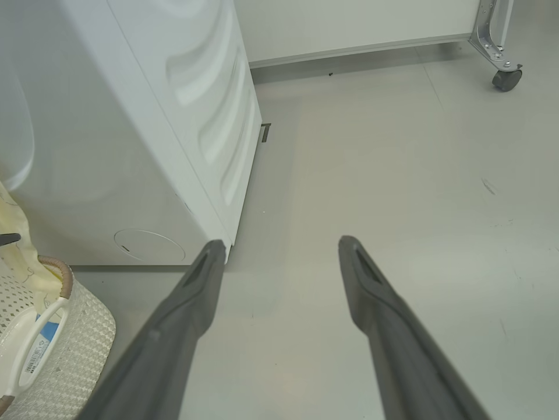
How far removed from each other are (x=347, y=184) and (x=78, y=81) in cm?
47.1

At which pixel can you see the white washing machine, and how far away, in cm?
(143, 116), 28.4 cm

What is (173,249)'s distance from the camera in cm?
45.0

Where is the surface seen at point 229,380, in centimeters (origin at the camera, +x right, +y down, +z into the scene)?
(-6.9, 23.4, 39.0)

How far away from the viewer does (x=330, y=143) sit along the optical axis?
0.68m

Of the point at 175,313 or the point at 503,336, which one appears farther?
the point at 503,336

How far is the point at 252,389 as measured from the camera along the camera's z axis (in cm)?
37.8

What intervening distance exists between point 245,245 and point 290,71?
0.66 meters

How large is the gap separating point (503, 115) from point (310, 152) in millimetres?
460

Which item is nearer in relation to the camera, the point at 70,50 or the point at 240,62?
the point at 70,50

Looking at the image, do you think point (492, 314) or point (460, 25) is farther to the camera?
point (460, 25)

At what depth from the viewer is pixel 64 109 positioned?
0.26 metres

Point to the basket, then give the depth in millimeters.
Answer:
(86, 326), 398 millimeters

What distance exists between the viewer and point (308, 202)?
1.873 ft

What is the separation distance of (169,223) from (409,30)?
820mm

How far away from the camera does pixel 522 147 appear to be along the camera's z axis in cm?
57.4

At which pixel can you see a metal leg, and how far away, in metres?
(483, 37), 0.755 metres

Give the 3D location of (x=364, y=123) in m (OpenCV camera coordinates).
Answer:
(0.212, -0.213, 0.703)

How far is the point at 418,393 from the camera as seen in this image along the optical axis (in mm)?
57

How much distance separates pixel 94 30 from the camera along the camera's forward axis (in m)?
0.23
